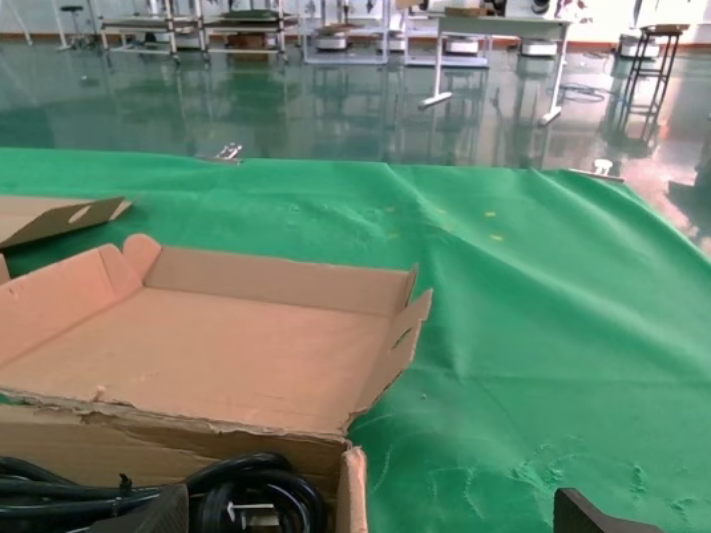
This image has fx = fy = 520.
Input: Estimate the camera's range to pixel x=118, y=129. Tell me briefly.
Output: About 10.9 ft from the camera.
Input: camera to pixel x=351, y=80 distance pls
Tell me briefly.
Output: I'd estimate 13.9 ft.
Input: Pixel x=600, y=335 or pixel x=301, y=49: which one is nearer the camera? Tell me briefly.
Output: I'd say pixel x=600, y=335.
Input: What's the depth to pixel x=250, y=29? Tell me briefly.
Output: It's about 16.2 ft away.
